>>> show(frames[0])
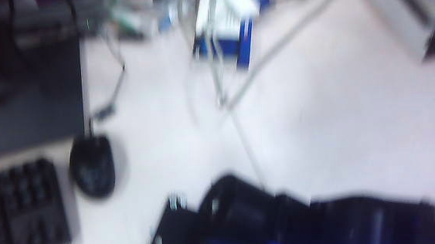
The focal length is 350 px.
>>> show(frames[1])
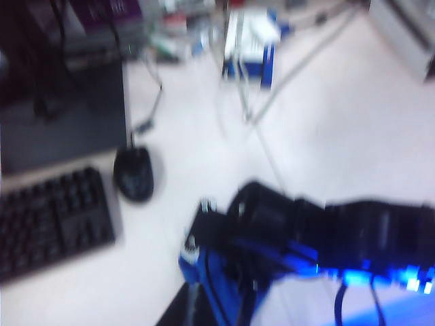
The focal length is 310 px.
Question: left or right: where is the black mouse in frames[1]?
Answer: left

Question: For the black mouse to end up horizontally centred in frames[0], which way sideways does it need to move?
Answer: right

